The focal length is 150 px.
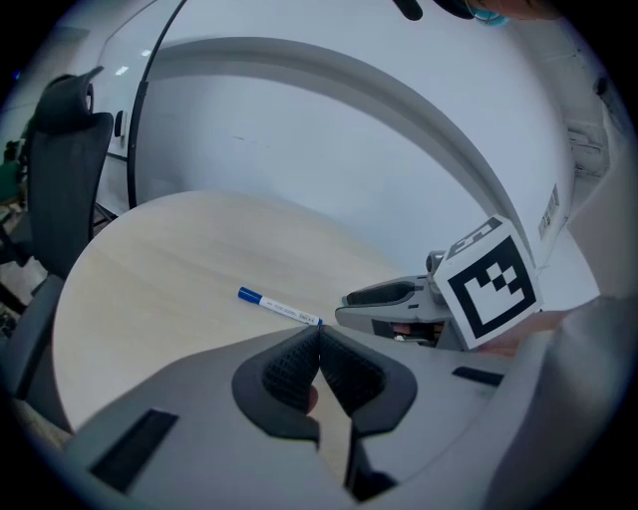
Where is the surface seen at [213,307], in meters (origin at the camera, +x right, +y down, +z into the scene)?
(-0.160, 0.081, 0.195)

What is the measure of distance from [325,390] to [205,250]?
1.094ft

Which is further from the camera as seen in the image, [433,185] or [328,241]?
[433,185]

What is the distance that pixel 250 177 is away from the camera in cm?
74.8

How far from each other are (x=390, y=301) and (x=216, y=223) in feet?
1.45

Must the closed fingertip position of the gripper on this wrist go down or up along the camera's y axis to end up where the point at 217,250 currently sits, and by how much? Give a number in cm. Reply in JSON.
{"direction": "up", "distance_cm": 6.1}

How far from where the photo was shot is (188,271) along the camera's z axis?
220 mm

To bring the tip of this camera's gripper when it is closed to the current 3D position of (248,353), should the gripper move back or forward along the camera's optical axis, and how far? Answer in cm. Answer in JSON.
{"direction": "back", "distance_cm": 4.6}

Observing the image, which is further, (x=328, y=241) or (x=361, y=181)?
(x=361, y=181)

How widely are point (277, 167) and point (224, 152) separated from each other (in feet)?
1.10

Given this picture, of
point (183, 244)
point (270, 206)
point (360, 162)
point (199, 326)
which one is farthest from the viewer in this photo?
point (360, 162)

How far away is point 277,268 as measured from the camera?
1.054ft

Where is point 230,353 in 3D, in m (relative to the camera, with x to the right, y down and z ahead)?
(-0.045, 0.050, 0.062)

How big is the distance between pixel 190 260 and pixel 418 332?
364 mm

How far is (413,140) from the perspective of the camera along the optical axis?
61.1 cm

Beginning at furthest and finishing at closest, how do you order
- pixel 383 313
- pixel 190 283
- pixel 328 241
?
pixel 328 241 → pixel 190 283 → pixel 383 313

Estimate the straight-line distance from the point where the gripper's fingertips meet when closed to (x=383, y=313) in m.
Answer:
0.06

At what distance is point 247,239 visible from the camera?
363 mm

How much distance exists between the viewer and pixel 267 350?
6.9cm

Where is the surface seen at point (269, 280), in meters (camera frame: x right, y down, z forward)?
(-0.097, 0.052, 0.285)

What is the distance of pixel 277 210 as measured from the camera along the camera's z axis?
0.60m

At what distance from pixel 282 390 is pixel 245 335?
151 millimetres

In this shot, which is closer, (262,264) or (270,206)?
(262,264)

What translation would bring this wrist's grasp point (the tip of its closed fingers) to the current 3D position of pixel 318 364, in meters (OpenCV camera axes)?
(-0.008, 0.030, -0.011)

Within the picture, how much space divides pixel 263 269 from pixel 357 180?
0.69m

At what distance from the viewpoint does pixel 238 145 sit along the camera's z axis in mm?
661

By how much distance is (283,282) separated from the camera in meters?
0.30
